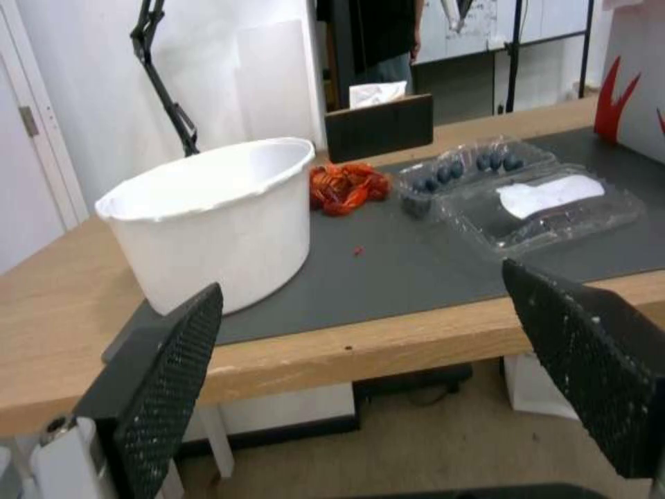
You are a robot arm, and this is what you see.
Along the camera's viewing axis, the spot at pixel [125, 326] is 13.7 inches out.
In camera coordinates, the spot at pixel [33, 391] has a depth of 11.4 inches.
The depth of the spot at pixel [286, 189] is 12.4 inches.
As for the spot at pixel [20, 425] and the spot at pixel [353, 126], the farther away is the spot at pixel [353, 126].
